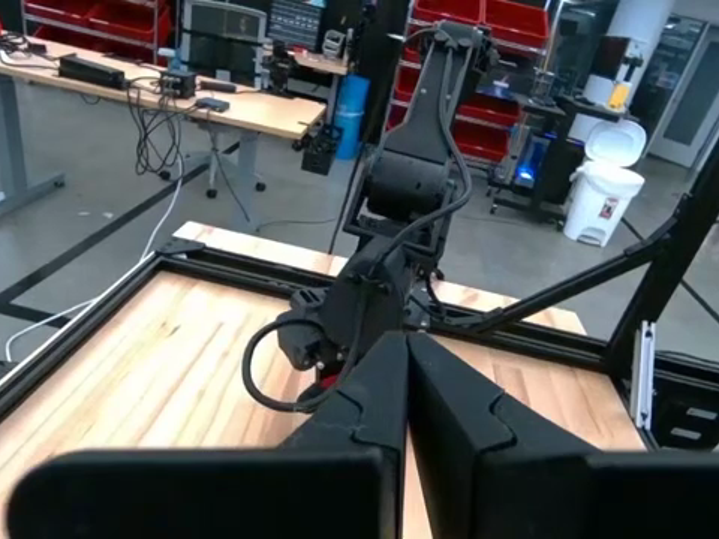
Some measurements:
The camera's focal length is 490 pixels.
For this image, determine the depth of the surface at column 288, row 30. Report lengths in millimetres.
around 4726 millimetres

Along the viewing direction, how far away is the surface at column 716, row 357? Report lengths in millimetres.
around 2667 millimetres

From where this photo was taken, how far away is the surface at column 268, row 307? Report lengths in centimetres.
around 73.0 centimetres

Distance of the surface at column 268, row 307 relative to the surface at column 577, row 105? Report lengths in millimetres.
around 3638 millimetres

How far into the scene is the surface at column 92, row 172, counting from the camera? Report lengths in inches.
around 124.7 inches

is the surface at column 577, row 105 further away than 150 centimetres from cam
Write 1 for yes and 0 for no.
1

